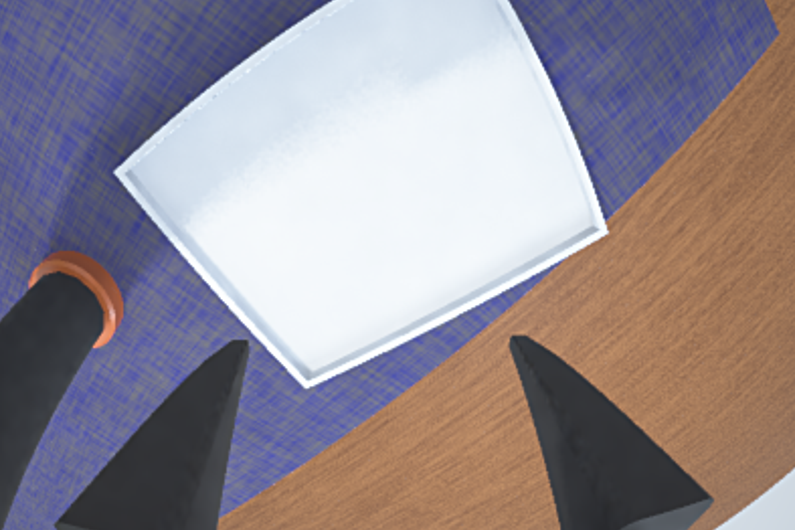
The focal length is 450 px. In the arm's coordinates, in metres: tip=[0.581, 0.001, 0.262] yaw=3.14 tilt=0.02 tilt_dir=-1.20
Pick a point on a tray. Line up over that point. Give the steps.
Tray: at (373, 166)
Where the gripper would land: (368, 189)
Gap right in the image ≈ 0.003 m
Gap up in the image ≈ 0.016 m
Image right, in the arm's axes = (cos(yaw), sin(yaw)) = (cos(3.14), sin(3.14)) = (-1.000, 0.002)
Image up, in the arm's axes = (-sin(yaw), cos(yaw)) = (-0.002, -1.000)
Move = gap right × image right + gap up × image up = 0.003 × (-1.000, 0.002) + 0.016 × (-0.002, -1.000) = (-0.003, -0.016) m
Goal = tip + move = (0.581, 0.001) + (-0.003, -0.016) = (0.578, -0.015) m
Distance to move = √((-0.003)² + (-0.016)²) = 0.016 m
Lined up before moving (within 0.02 m)? 0.016 < 0.02, so yes
